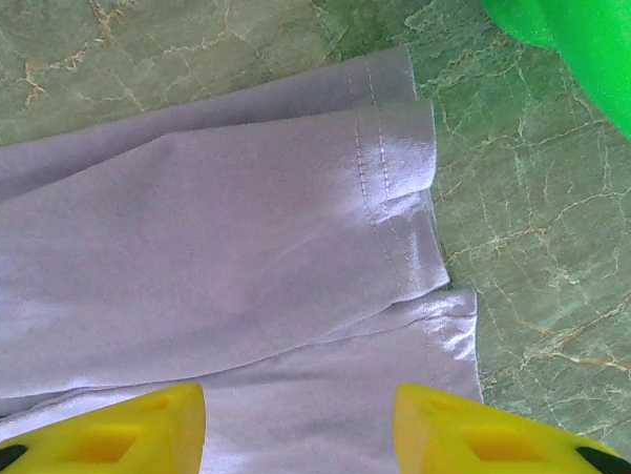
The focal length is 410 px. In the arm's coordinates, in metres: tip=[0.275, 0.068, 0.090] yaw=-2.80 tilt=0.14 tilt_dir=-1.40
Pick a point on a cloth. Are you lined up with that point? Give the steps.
Cloth: pixel (223, 232)
Going straight down, the gripper lands at: (295, 276)
Gap right in the image: about -0.027 m
Gap up in the image: about 0.019 m
Image right, in the arm's axes = (cos(yaw), sin(yaw)) = (cos(-2.80), sin(-2.80)) = (-0.942, -0.335)
Image up, in the arm's axes = (-sin(yaw), cos(yaw)) = (0.335, -0.942)
Move = gap right * image right + gap up * image up = -0.027 * (-0.942, -0.335) + 0.019 * (0.335, -0.942) = (0.032, -0.009) m
Goal = tip + move = (0.275, 0.068) + (0.032, -0.009) = (0.307, 0.059) m
Distance to move = sqrt(0.032^2 + (-0.009)^2) = 0.033 m
Lined up (within 0.02 m)? 0.033 >= 0.02, so no
